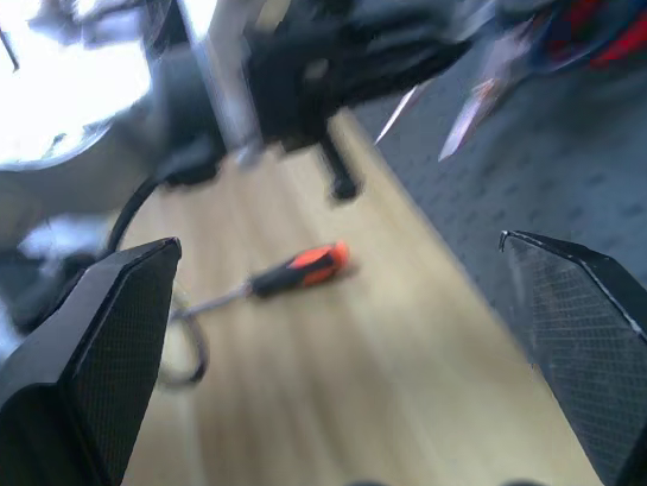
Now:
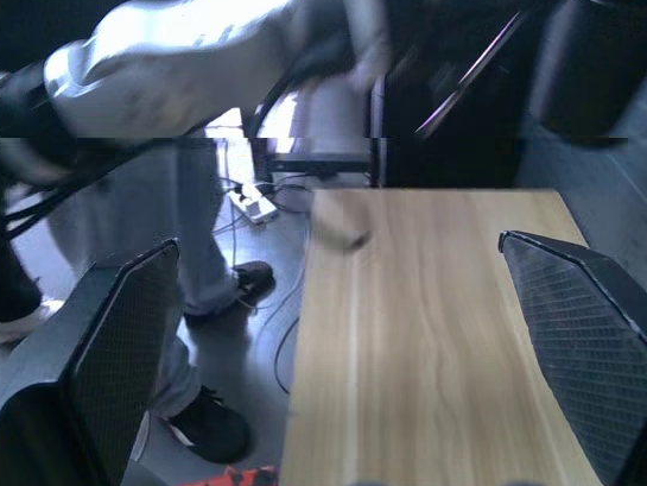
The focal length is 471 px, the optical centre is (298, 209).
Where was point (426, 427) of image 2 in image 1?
[241, 333]
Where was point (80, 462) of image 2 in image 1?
on the gripper
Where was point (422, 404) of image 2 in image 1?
[234, 315]
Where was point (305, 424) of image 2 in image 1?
hidden
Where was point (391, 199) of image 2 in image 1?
hidden
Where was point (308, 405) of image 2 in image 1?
hidden
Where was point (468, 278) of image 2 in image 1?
[261, 193]
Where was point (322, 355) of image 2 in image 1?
hidden
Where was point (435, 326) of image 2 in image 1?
[236, 243]
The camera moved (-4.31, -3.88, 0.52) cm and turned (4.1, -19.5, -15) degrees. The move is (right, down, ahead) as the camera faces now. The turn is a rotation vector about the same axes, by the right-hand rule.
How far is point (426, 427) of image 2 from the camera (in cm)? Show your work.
Match in image 1: (241, 333)
Lens distortion: small
Without the rotation = (241, 333) rotated by (-4.1, 19.5, 15) degrees = (366, 372)
Shift in x = 366 − 426 = -60 px
Pixels from centre = 366 − 298 = 68 px
Depth = (focal length × move right − pixels from centre × move ahead) ÷ shift = (471 × (-4.31) − 68 × 0.52) ÷ (-60) = (-2030.01 − 35.36) ÷ (-60) = -2065.37 ÷ (-60) = 34.4 cm
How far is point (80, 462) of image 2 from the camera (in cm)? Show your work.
Match in image 1: it moves with the camera, so can't triangulate
Estimated depth ≈ 6.5 cm
